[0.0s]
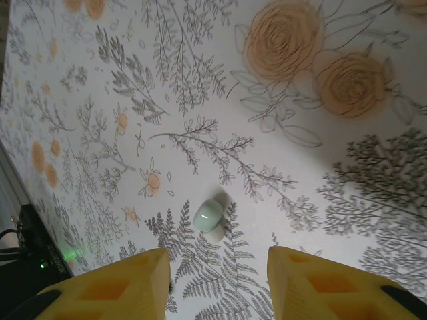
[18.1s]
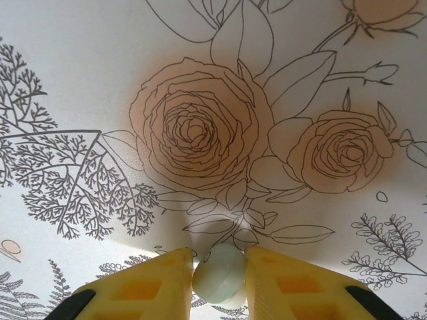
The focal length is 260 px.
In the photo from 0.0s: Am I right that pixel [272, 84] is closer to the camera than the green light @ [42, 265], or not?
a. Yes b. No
a
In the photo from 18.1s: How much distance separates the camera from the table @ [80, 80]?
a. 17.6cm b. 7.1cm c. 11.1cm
b
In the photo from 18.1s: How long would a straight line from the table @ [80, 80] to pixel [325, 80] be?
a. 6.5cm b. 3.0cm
a
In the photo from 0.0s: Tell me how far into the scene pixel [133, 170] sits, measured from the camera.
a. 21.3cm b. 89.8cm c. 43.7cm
a
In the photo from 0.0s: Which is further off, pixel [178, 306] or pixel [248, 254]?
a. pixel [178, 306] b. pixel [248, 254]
a
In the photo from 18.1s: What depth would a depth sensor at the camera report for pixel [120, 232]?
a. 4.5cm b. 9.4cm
b
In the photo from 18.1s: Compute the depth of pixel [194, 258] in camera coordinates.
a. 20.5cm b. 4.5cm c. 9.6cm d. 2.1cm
c
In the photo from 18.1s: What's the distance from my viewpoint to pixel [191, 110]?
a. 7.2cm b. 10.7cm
a
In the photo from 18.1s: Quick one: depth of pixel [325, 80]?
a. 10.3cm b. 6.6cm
b
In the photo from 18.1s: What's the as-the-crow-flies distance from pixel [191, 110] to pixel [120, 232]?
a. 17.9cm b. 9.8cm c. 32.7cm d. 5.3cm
d
